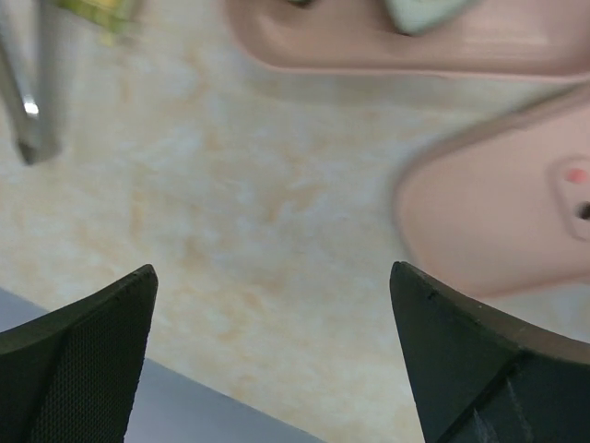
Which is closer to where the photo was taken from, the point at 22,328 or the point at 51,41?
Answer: The point at 22,328.
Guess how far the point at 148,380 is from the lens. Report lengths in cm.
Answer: I'd estimate 39.6 cm.
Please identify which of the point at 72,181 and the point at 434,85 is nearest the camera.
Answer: Should be the point at 434,85.
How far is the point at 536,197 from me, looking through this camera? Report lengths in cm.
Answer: The camera is 22.6 cm from the point at 536,197.
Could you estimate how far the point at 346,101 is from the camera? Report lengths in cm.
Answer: Somewhere near 23.4 cm.
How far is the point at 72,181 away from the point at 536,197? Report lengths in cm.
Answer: Straight line: 33.0 cm.
